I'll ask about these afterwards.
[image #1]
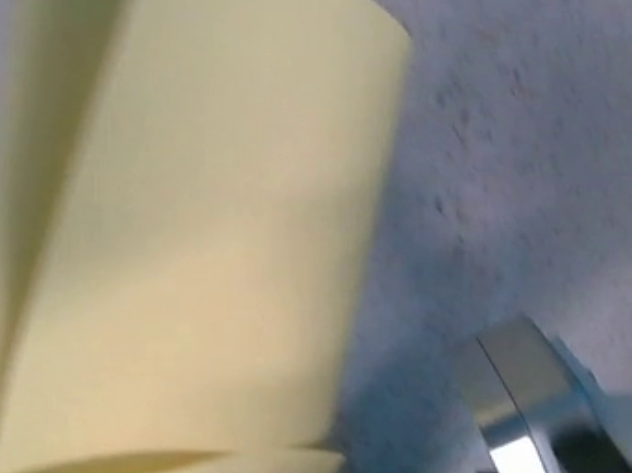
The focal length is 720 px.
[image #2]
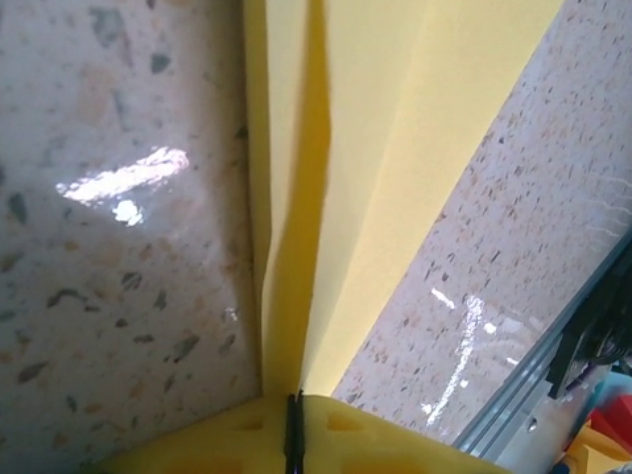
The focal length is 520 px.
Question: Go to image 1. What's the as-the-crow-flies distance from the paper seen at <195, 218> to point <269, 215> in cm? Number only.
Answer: 1.9

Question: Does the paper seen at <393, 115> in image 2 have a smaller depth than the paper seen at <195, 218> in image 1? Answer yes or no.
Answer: Yes

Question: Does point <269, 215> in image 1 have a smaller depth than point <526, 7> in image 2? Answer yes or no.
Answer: No

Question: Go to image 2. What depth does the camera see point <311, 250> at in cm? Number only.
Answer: 7.8

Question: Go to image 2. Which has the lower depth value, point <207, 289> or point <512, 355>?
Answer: point <207, 289>

